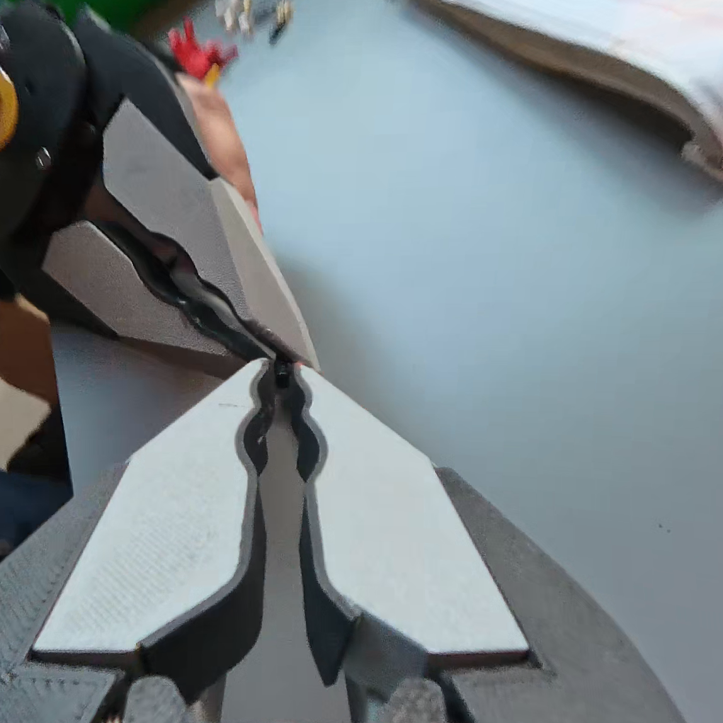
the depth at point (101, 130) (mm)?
161 millimetres
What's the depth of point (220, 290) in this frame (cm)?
15.1 centimetres
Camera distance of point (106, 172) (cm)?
16.0 centimetres
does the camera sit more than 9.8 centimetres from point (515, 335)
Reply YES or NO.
YES
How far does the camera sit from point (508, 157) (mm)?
250 millimetres
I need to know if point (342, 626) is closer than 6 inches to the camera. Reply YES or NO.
YES
